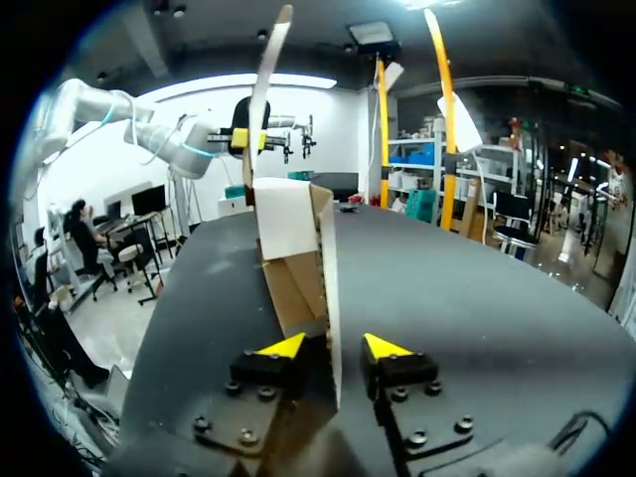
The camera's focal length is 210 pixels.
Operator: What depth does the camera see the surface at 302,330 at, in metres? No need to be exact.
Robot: About 0.19 m.
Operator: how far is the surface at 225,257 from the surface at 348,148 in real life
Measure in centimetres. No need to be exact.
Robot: About 358 cm.
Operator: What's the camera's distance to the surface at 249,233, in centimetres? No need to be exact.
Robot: Approximately 51 cm.
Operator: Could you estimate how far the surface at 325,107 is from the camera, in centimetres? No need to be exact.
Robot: About 292 cm.
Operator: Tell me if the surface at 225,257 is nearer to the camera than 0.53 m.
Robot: Yes
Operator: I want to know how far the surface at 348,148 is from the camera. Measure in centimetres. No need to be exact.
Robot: 335 cm, roughly.
